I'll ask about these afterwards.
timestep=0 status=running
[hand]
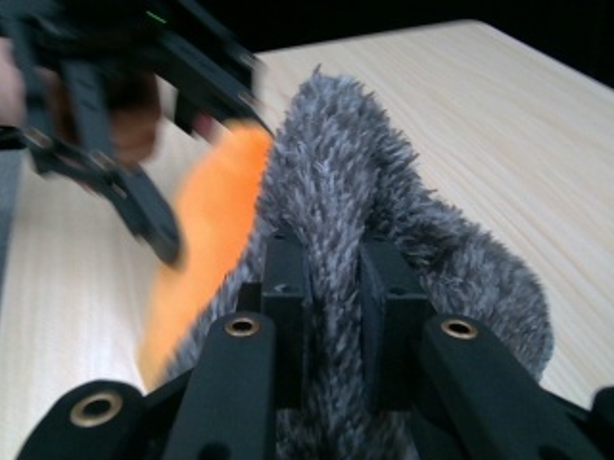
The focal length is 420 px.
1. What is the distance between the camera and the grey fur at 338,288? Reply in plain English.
The range from the camera to the grey fur at 338,288 is 8.7 cm.
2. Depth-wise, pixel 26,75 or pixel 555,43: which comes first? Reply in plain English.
In this photo, of pixel 26,75 and pixel 555,43, the one closer to the camera is pixel 26,75.
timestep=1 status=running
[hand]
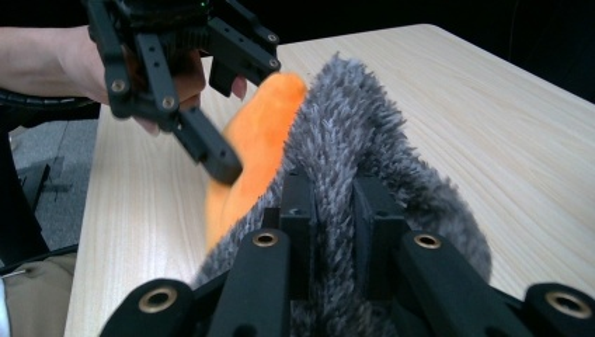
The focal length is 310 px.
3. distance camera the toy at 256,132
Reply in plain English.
The range from the camera to the toy at 256,132 is 13.1 cm.
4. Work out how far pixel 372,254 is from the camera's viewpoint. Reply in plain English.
From the lens, pixel 372,254 is about 7.3 cm away.
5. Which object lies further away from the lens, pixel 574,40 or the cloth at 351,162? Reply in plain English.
Out of pixel 574,40 and the cloth at 351,162, the one further from the camera is pixel 574,40.
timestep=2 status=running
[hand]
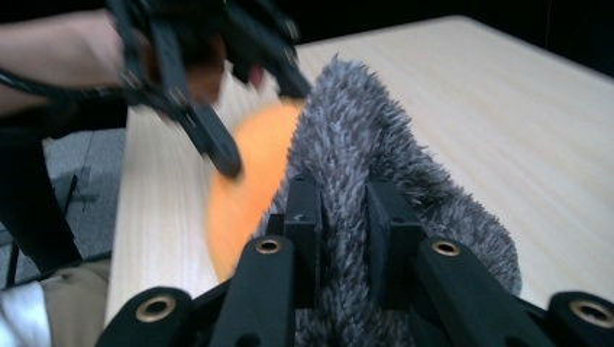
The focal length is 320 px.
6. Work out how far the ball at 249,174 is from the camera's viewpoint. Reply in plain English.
The estimated depth of the ball at 249,174 from the camera is 14.6 cm.
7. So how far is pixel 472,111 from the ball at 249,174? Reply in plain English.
The direct distance between pixel 472,111 and the ball at 249,174 works out to 32.7 cm.
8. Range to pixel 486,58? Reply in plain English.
From the viewpoint of this photo, pixel 486,58 is 47.2 cm away.
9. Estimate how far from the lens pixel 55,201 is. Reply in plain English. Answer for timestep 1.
Relative to the camera, pixel 55,201 sits at a depth of 115.7 cm.
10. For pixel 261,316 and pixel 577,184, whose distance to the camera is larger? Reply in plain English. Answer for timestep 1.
Between pixel 577,184 and pixel 261,316, the one that lies farther from the camera is pixel 577,184.
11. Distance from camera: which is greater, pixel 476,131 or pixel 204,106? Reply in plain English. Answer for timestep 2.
Measured from the camera, the farther of pixel 476,131 and pixel 204,106 is pixel 476,131.
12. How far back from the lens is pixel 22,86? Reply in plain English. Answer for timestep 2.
Pixel 22,86 lies at roughly 26.6 cm from the camera.
